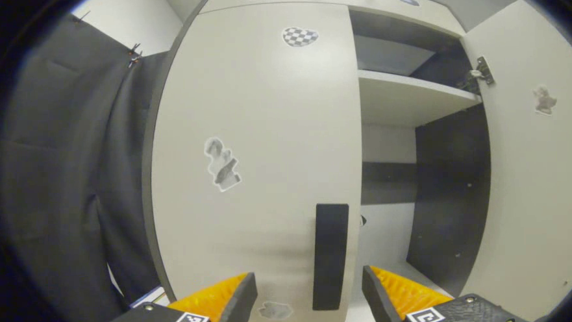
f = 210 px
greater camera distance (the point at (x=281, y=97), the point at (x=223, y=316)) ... The point at (x=281, y=97)
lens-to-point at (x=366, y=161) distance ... 51.3 centimetres
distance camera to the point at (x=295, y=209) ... 21.2 centimetres
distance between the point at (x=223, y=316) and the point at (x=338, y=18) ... 40.3 centimetres
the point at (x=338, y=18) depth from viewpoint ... 24.3 centimetres
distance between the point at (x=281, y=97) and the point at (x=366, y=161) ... 36.7 centimetres
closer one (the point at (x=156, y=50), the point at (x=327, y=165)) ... The point at (x=327, y=165)
